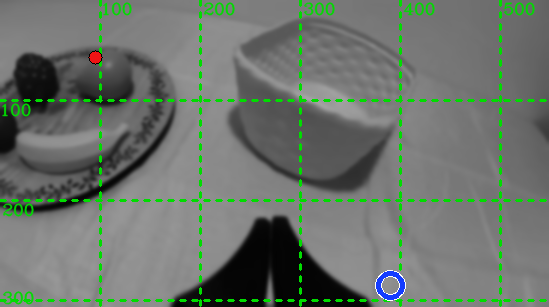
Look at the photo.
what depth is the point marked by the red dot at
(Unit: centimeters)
33.3
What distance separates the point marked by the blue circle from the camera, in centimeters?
27.5
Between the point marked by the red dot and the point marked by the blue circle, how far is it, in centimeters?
42.4
